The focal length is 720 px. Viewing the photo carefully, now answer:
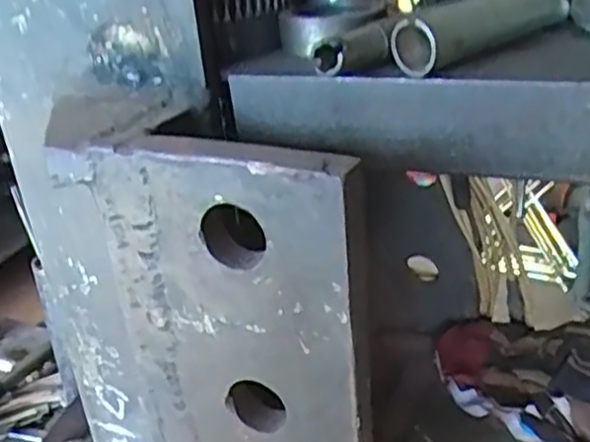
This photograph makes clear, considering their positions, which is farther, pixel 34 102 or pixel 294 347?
pixel 34 102

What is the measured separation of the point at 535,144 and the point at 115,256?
0.203m

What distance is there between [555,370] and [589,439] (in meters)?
0.057

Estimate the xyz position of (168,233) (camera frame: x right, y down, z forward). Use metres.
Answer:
(-0.058, 0.006, 0.334)

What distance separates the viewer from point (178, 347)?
1.181 ft

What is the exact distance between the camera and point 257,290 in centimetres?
32.2

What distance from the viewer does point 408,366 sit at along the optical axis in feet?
2.032

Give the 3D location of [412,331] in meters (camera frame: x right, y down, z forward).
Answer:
(0.108, 0.102, 0.659)

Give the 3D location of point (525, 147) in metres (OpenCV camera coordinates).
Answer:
(0.105, -0.033, 0.327)

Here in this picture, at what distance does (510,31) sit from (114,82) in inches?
8.45

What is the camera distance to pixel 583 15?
0.381 meters

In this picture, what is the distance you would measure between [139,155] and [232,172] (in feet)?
0.150

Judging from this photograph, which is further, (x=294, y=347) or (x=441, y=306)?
(x=441, y=306)

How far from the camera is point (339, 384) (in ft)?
1.054

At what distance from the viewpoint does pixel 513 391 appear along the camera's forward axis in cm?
52.8

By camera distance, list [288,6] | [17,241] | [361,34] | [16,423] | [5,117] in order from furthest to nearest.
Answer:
[17,241] → [16,423] → [5,117] → [288,6] → [361,34]

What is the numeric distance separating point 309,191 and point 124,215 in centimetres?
9.7

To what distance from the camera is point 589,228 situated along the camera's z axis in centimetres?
197.2

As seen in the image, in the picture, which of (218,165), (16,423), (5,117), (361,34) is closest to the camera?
(218,165)

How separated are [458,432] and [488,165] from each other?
1.310ft

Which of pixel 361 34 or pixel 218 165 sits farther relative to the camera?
pixel 361 34

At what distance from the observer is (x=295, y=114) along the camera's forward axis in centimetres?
37.7

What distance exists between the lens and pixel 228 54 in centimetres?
41.9
